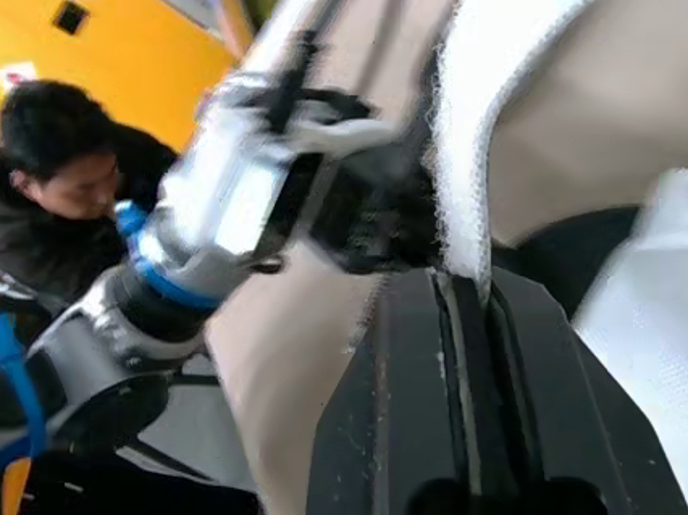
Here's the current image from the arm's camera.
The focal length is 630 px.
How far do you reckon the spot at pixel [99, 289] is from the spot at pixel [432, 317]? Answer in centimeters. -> It comes to 31 centimeters.
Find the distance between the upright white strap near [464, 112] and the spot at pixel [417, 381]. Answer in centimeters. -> Looks like 3 centimeters.
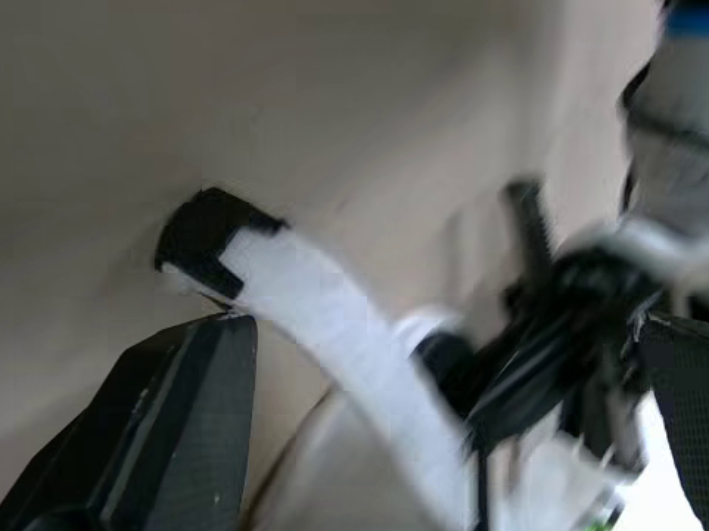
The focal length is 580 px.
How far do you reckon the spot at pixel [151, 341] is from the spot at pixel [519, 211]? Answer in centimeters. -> It comes to 17 centimeters.
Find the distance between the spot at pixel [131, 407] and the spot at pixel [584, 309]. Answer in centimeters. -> Looks like 16 centimeters.
